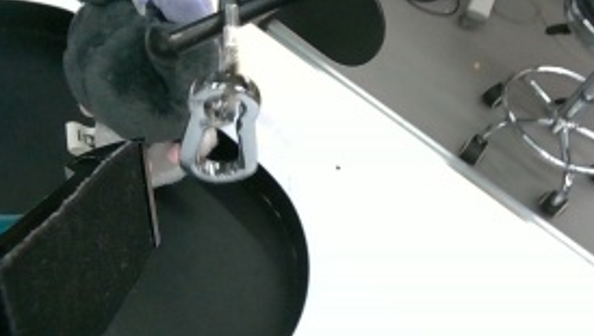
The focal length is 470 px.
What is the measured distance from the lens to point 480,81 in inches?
51.82

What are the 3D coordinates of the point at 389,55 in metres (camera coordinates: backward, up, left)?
(-1.327, 0.325, -0.266)

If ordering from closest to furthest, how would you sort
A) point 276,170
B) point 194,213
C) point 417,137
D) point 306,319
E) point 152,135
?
point 152,135 → point 306,319 → point 194,213 → point 276,170 → point 417,137

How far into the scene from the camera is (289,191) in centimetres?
29.6

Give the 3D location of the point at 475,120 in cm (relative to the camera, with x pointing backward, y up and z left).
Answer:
(-124.2, 12.9, -48.4)

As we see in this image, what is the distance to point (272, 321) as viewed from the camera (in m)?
0.248

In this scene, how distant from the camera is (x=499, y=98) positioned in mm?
1242

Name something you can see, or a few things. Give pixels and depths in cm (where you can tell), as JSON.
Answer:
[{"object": "black rack peg", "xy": [261, 1], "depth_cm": 10.5}, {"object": "grey plush toy", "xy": [111, 48], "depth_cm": 16.8}, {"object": "silver clasp", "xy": [222, 131]}]

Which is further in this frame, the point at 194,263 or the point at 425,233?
the point at 425,233

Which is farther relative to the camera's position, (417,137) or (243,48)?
(417,137)

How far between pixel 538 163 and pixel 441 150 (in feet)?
0.917

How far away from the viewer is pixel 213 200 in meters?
0.283

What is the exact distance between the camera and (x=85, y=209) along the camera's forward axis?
0.235ft

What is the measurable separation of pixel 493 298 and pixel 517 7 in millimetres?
1539

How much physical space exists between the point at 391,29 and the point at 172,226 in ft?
4.105

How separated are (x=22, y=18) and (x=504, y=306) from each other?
1.151ft

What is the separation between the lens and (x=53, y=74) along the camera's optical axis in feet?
1.027

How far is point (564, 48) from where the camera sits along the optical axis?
4.751ft
